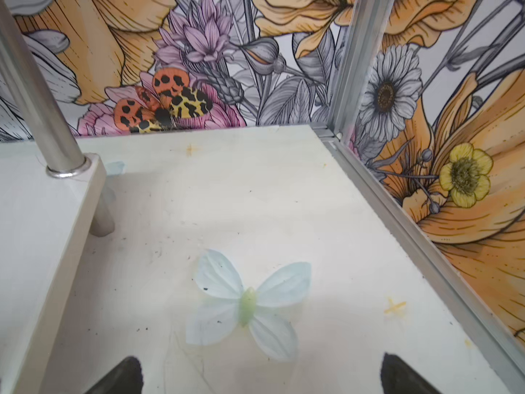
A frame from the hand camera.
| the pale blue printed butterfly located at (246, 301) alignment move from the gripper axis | Left by 0.4 inches and down by 2.1 inches |
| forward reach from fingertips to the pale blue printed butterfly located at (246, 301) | 3.7 inches |
